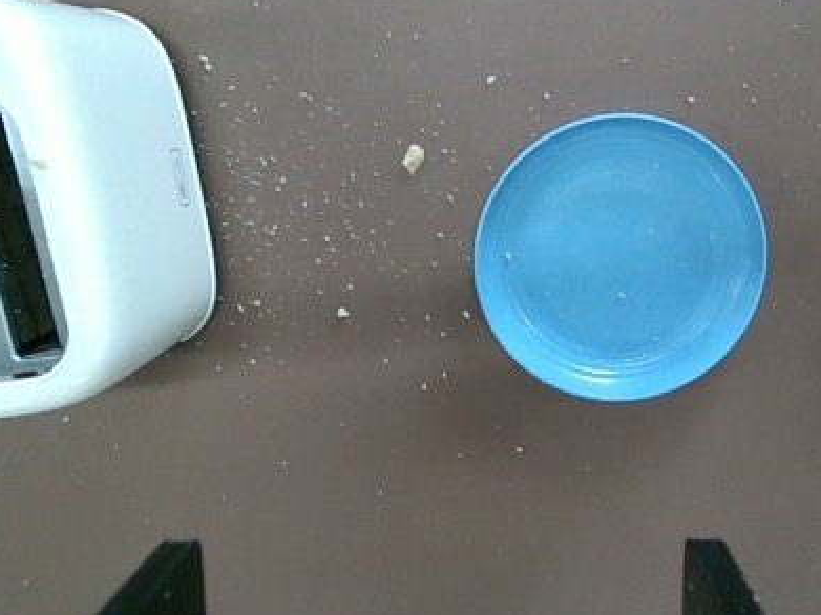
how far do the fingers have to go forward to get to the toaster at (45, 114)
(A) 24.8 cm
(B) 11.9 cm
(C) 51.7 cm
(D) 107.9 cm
A

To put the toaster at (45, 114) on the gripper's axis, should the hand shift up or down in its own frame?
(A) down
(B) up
B

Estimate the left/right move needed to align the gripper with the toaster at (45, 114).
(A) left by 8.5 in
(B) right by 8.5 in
A

